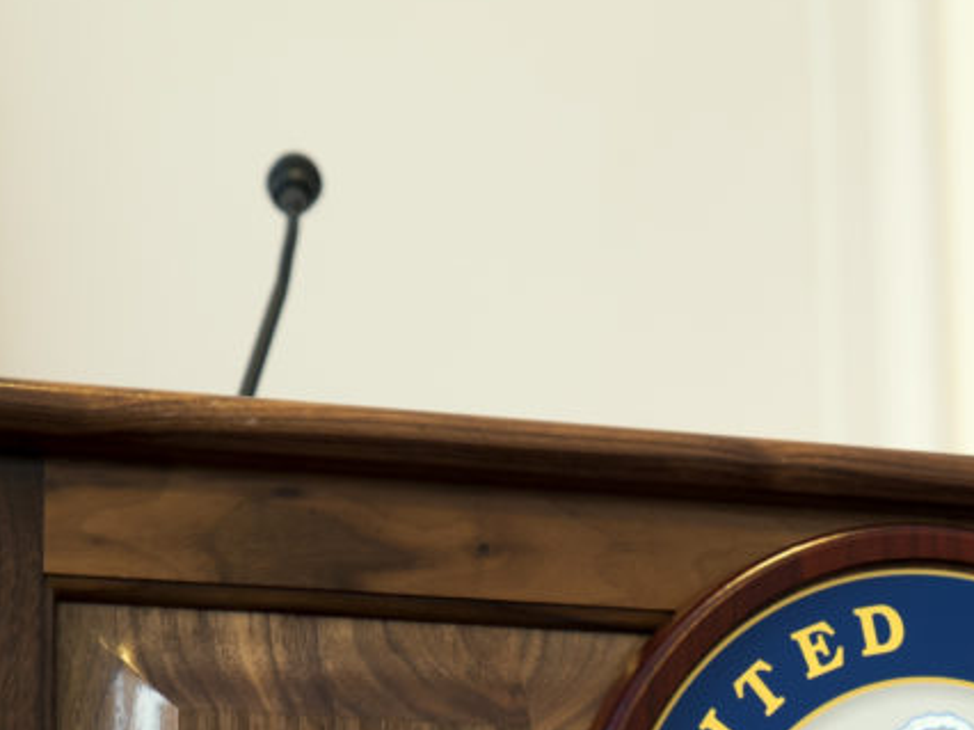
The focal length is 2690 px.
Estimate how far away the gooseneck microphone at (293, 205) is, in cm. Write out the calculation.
Edge pixels: (287, 151), (254, 396)
Real size parallel to the image plane ≈ 15.1 cm
Size in the image = √((287 − 254)² + (396 − 151)²) = 247 px
Depth = focal length × real size / size in the image = 2690 × 15.1 / 247 = 164.4 cm
